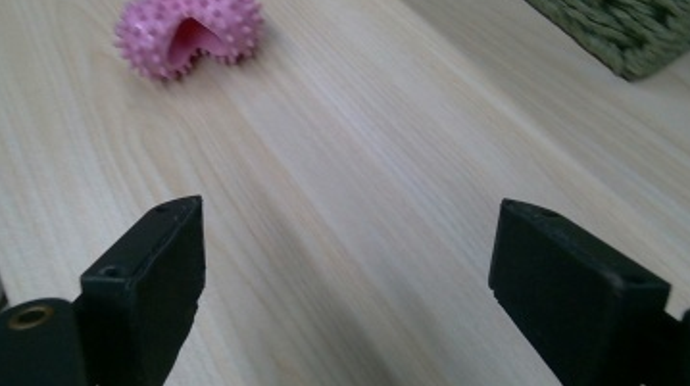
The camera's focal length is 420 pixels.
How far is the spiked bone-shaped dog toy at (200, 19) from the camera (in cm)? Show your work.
Real size ≈ 5.3 cm
Edges: (122, 19), (260, 19)
Apparent size = 260 - 122 = 138 px
Distance = focal length × real size / apparent size = 420 × 5.3 / 138 = 16.1 cm
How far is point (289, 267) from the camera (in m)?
0.144
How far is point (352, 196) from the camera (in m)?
0.153
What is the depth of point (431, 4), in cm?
18.6
